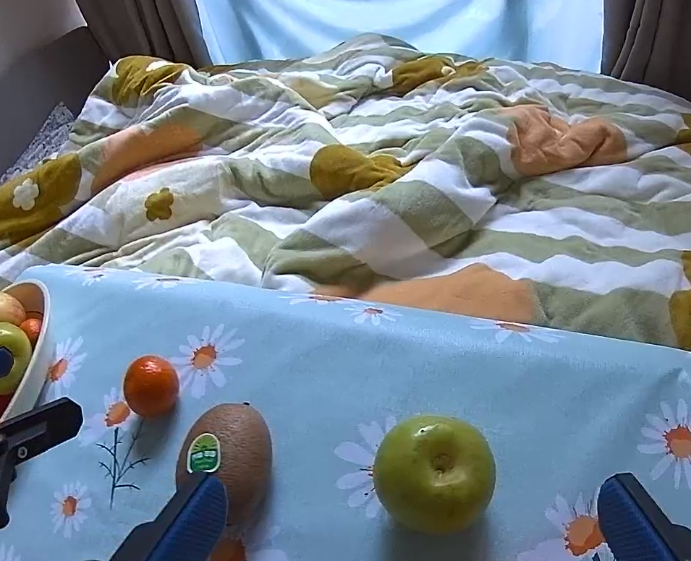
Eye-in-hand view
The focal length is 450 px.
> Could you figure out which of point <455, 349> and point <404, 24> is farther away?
Point <404, 24>.
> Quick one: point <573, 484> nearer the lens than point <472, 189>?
Yes.
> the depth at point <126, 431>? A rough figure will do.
25 cm.
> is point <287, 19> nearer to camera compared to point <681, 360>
No.
